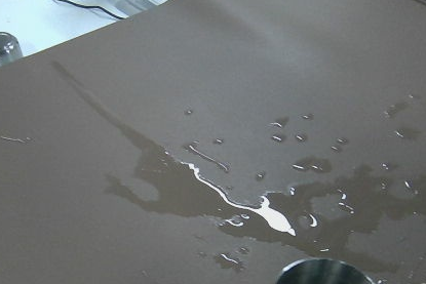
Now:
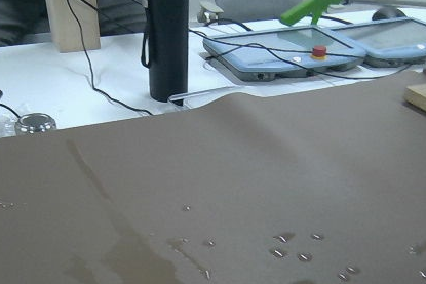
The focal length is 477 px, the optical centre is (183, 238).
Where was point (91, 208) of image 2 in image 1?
[103, 128]
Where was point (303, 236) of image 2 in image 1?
[295, 118]
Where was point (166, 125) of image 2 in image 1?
[142, 29]
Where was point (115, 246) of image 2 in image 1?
[138, 159]
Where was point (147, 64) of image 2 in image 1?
out of view
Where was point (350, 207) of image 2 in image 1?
[328, 83]
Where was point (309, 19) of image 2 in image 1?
out of view
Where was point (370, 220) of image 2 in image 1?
[346, 93]
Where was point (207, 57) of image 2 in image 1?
out of view
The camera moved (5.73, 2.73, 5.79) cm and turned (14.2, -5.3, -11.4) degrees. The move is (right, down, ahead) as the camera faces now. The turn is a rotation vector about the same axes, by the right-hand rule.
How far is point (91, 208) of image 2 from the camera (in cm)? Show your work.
In image 1: (103, 128)
Lens distortion: small
With the camera's turn undone = (103, 128) rotated by (-14.2, 5.3, 11.4) degrees = (160, 239)
Shift in x = 160 − 91 = 69 px
Pixels from centre = 160 − 183 = -23 px
Depth = (focal length × move right − pixels from centre × move ahead) / shift = (477 × 5.73 − (-23) × 5.79) / 69 = (2733.21 − (-133.17)) / 69 = 2866.38 / 69 = 41.5 cm
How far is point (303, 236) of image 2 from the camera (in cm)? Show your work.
In image 1: (295, 118)
Lens distortion: small
With the camera's turn undone = (295, 118) rotated by (-14.2, 5.3, 11.4) degrees = (349, 265)
Shift in x = 349 − 303 = 46 px
Pixels from centre = 349 − 183 = 166 px
Depth = (focal length × move right − pixels from centre × move ahead) / shift = (477 × 5.73 − 166 × 5.79) / 46 = (2733.21 − 961.14) / 46 = 1772.07 / 46 = 38.5 cm
